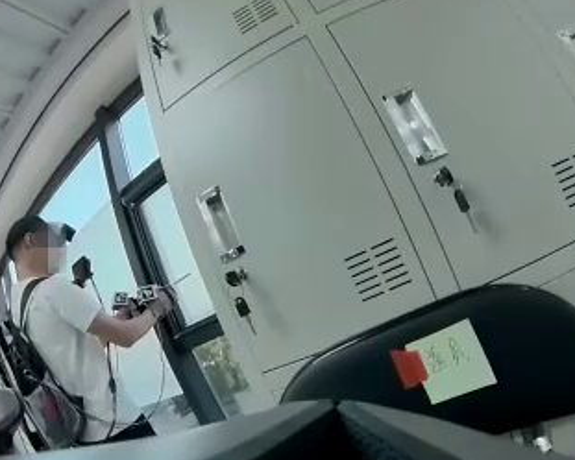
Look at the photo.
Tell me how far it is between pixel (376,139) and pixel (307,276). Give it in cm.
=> 19.0 cm.
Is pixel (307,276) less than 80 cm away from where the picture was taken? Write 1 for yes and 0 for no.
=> 1
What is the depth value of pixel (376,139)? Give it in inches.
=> 12.9 in.
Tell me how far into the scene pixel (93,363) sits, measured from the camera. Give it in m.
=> 0.799 m.
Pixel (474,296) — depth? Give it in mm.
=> 257 mm.
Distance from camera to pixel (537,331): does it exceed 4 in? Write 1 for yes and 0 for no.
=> 1
